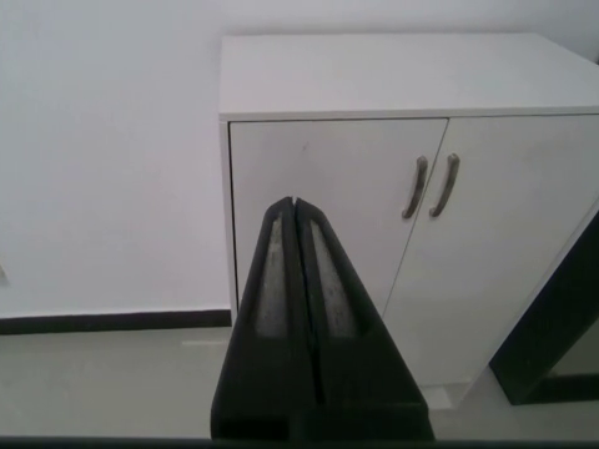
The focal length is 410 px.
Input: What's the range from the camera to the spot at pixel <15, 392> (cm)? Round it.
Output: Roughly 102 centimeters from the viewpoint.
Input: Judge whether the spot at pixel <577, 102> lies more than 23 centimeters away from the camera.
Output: Yes
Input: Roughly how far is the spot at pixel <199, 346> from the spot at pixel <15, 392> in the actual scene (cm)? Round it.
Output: 50 centimeters
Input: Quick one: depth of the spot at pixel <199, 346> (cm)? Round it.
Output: Around 116 centimeters.
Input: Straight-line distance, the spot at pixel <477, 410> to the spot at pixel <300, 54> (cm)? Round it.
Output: Approximately 103 centimeters.
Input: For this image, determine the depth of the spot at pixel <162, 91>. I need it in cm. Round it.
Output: It's about 74 centimeters away.
